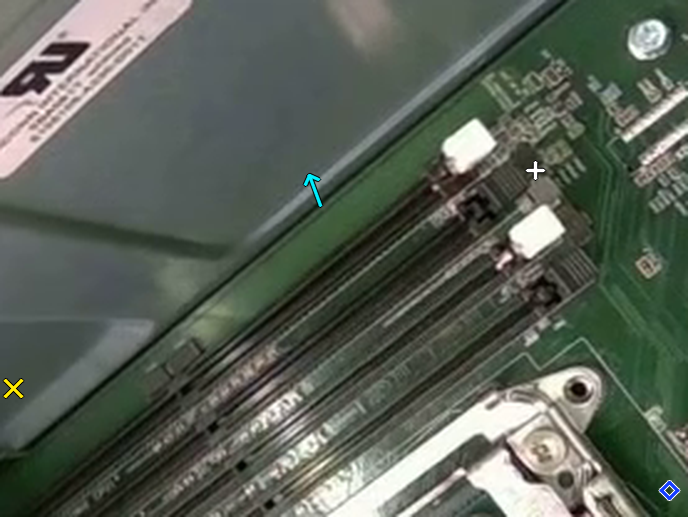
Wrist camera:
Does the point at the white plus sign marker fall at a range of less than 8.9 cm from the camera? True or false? False.
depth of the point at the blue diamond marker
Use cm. Roughly 19.0 cm.
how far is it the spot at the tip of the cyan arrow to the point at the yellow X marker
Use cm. Roughly 7.1 cm.
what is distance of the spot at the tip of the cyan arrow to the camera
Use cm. Roughly 19.3 cm.
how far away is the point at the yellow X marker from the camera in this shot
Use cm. Roughly 18.9 cm.
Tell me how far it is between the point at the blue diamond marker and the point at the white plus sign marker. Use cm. Roughly 6.8 cm.
